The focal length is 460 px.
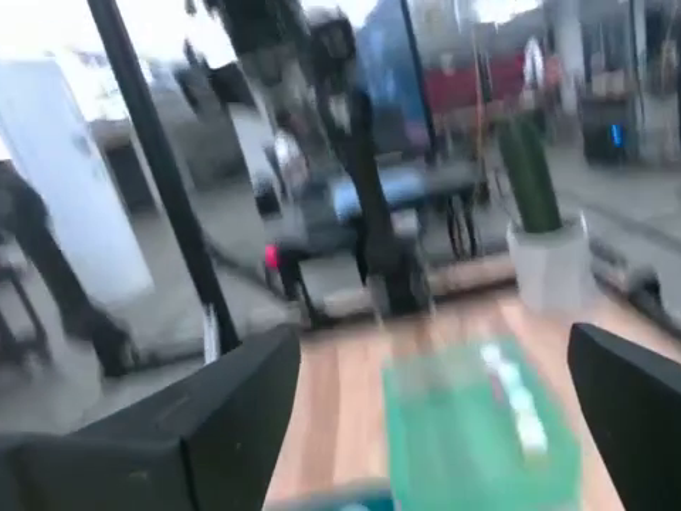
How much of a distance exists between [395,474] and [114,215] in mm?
4246

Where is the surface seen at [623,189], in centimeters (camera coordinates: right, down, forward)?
(263.8, -61.7, 407.0)

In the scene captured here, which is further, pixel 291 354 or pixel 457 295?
pixel 457 295

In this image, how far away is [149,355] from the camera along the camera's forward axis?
1.05m

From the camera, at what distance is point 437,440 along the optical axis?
0.59m

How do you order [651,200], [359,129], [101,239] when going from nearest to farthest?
[359,129]
[651,200]
[101,239]

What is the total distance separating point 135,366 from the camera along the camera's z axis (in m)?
1.03

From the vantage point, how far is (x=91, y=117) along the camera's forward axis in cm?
416.1

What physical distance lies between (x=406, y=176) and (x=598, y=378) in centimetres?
163.5

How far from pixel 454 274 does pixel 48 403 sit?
3.18 metres

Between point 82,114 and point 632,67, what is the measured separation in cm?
505.2

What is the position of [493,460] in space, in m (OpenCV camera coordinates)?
(0.182, 0.245, 0.531)

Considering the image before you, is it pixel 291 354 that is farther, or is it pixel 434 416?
pixel 434 416

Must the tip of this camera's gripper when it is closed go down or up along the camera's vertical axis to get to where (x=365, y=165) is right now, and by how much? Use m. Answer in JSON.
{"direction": "up", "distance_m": 0.174}

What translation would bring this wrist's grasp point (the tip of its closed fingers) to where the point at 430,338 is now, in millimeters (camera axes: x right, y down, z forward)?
(149, 136, 748)

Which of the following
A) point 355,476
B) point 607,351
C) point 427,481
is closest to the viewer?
point 607,351

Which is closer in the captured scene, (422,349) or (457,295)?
(422,349)

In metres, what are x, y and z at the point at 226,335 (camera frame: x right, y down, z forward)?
(-0.227, 0.162, 0.954)

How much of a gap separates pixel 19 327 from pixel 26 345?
0.16 metres

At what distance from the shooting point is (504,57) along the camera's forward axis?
165.80 inches

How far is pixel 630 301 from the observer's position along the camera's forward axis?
742mm

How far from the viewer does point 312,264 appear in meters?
1.40

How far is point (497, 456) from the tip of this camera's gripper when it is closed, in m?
0.51

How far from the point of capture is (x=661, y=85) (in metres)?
4.29

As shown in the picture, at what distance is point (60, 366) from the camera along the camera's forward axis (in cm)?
372.5

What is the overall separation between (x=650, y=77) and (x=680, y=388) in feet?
18.02

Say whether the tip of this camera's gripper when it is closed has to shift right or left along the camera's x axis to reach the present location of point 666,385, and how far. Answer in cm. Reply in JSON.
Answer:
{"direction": "right", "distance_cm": 2.9}
